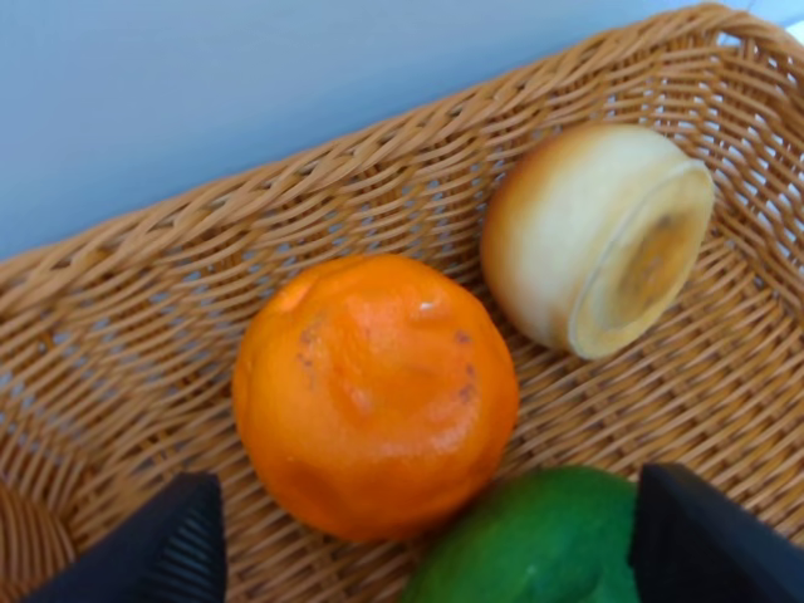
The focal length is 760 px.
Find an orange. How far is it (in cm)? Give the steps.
Location: (378, 395)
Endpoints: (300, 275), (447, 517)
Apparent span = sqrt((447 - 300)^2 + (517 - 275)^2) = 283 px
Real span: about 6.9 cm
Distance = focal length * real span / apparent span = 760 * 6.9 / 283 = 18.5 cm
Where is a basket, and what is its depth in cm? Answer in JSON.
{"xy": [123, 317], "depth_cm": 19.9}
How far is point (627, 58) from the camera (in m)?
0.236
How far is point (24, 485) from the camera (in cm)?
19.7
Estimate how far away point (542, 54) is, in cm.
25.4
